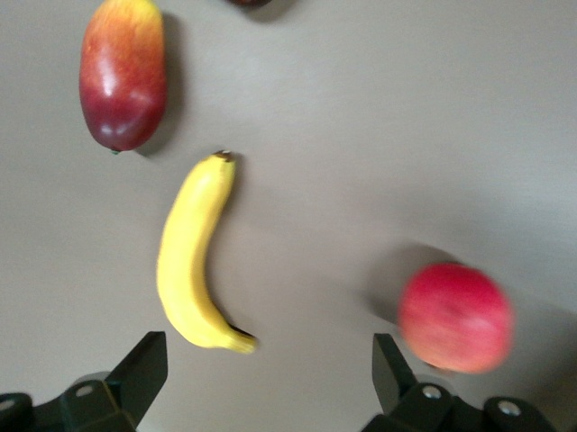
If the camera were centred on the yellow banana and should pan to centre the red pomegranate, which pan direction would be an error, right or left?
Answer: left
Which of the yellow banana or the red pomegranate would a right-to-left scan of the image pass over first?
Answer: the red pomegranate
If someone wants the gripper to touch the red-yellow mango, which way, right or left, should they move it in the camera's view?
Answer: left
Rotating the image by a full turn, which half holds the red-yellow mango, left or right?
Answer: left
